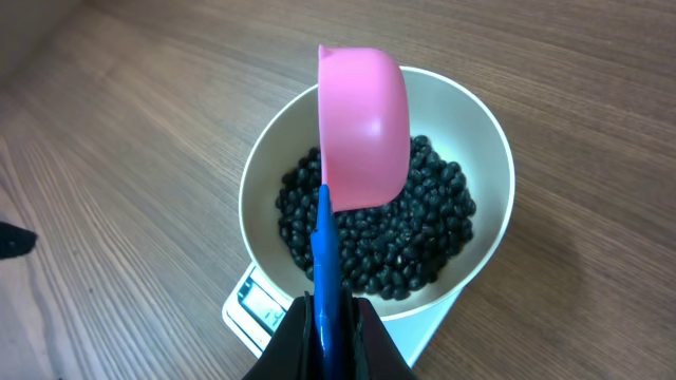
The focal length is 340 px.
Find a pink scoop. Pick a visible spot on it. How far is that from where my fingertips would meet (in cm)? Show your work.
Where the fingertips would meet: at (333, 315), depth: about 9.5 cm
Pink scoop: at (364, 128), depth: about 12.3 cm
Forward = object depth - fingertip depth = 12.3 - 9.5 = 2.8 cm
Right of the fingertips: about 1.1 cm
Down from the fingertips: about -5.7 cm
Total distance = sqrt(forward^2 + right^2 + down^2) = sqrt(2.8^2 + 1.1^2 + (-5.7)^2) = 6.4 cm
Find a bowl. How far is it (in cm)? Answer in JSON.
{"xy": [451, 117], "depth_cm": 23.0}
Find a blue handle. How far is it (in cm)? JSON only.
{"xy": [324, 235], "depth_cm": 9.0}
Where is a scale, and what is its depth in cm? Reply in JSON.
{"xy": [255, 306], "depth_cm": 28.6}
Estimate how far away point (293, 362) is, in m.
0.06
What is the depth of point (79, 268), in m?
0.39
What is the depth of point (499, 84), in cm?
31.6
